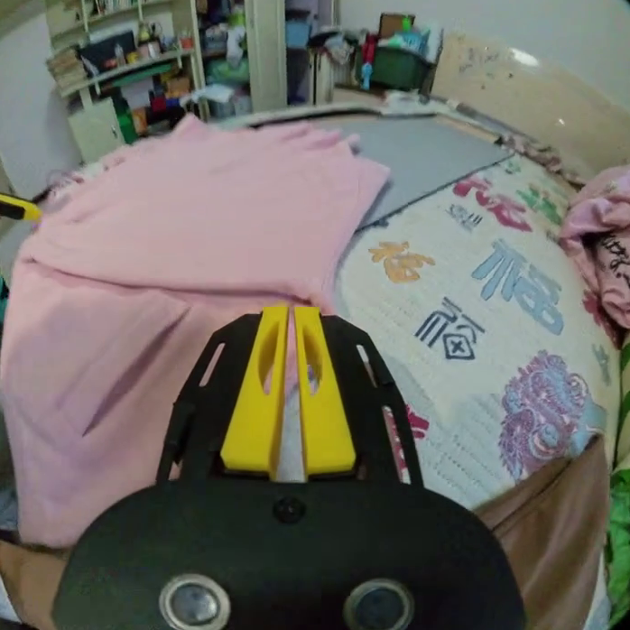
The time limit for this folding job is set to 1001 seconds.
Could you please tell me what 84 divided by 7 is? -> 84 divided by 7 is 12.
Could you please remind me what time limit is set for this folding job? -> The time limit is set to 1001 seconds.
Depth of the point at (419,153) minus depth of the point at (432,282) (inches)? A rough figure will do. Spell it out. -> fourteen inches
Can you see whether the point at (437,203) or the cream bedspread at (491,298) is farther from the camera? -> the point at (437,203)
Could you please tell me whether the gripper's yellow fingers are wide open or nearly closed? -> Nearly closed
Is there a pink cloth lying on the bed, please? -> Yes, there is.
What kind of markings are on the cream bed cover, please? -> Colourful Chinese-style characters
